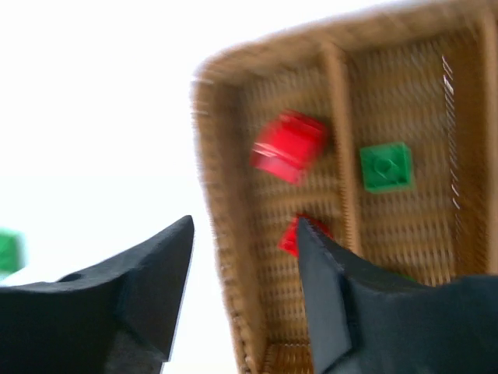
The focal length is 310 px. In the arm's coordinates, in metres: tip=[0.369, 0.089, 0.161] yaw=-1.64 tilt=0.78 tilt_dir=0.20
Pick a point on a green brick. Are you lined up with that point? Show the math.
Green brick: at (386, 163)
Spot straight below the gripper: (288, 187)
Error right in the picture ≈ 0.081 m
Error up in the picture ≈ 0.024 m
Picture right, in the arm's axes = (cos(yaw), sin(yaw)) = (cos(-1.64), sin(-1.64)) = (-0.069, -0.998)
Picture up, in the arm's axes = (-sin(yaw), cos(yaw)) = (0.998, -0.069)
Move = error right × picture right + error up × picture up = 0.081 × (-0.069, -0.998) + 0.024 × (0.998, -0.069) = (0.018, -0.082) m
Goal = tip + move = (0.369, 0.089) + (0.018, -0.082) = (0.387, 0.007) m
Distance to move = √(0.018² + (-0.082)²) = 0.084 m
Lined up (within 0.02 m)? 0.084 ≥ 0.02, so no
